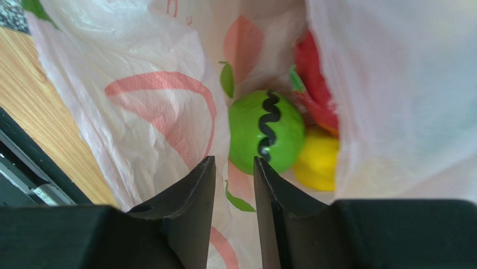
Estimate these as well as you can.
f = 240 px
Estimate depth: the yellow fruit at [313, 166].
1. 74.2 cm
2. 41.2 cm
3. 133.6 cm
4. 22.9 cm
4
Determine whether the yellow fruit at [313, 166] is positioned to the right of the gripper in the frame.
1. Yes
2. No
1
